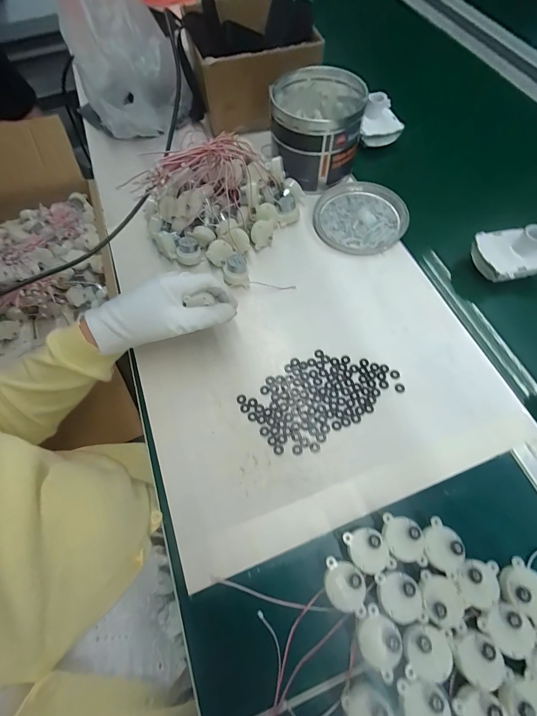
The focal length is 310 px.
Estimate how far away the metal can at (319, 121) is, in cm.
45.7
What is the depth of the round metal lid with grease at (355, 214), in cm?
44.9
